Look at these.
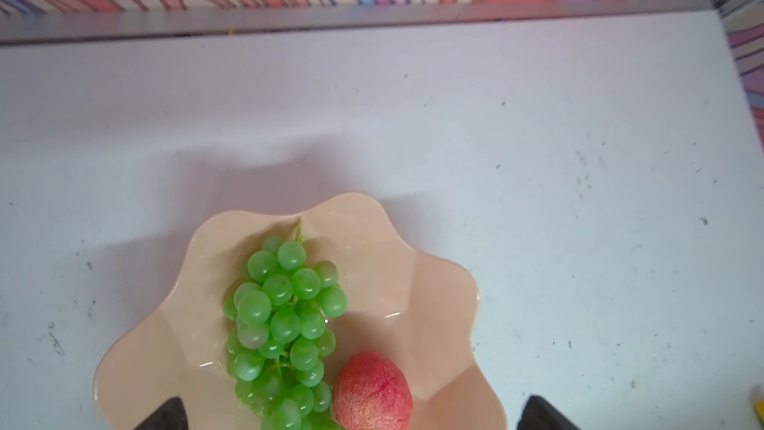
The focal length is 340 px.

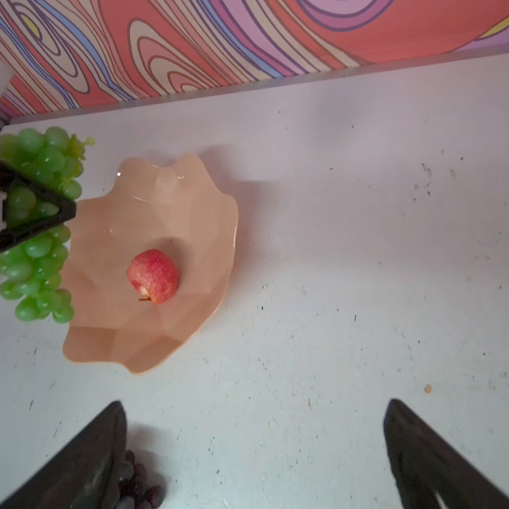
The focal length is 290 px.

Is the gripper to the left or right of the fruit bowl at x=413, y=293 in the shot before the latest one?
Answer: Left.
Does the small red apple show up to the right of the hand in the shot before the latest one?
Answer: Yes.
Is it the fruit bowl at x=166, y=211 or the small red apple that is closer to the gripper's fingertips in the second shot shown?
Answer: The small red apple.
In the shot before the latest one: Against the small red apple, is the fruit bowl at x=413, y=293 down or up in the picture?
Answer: Up.
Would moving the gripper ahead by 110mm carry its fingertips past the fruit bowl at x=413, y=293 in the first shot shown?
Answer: No.
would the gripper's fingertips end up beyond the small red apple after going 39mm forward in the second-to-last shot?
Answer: No.
